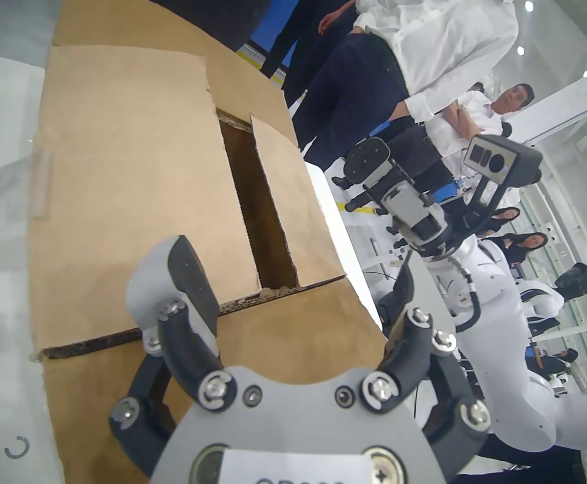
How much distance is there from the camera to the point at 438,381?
2.81 inches

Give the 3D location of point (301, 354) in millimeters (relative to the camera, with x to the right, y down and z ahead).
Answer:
(3, 97, 186)

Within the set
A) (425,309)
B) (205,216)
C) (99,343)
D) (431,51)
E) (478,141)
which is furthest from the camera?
(431,51)

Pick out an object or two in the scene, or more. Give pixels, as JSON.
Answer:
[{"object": "box", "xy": [129, 161]}, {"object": "small metal ring", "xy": [17, 447]}]

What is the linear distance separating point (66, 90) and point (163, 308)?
189 millimetres

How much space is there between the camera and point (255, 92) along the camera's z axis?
32.1cm

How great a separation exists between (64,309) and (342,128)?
3.507ft

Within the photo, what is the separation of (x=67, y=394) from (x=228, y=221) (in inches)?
5.60

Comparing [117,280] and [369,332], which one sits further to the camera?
[369,332]

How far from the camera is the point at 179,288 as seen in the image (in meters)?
0.08

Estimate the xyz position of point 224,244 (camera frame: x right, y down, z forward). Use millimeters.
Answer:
(-60, 2, 182)

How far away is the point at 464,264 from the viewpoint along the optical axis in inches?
10.72

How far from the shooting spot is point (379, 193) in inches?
10.85

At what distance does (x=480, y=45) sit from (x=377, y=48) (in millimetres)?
374

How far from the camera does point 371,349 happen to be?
243 millimetres

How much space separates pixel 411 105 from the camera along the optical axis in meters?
0.85

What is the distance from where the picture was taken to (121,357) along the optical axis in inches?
4.48

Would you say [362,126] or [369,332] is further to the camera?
[362,126]
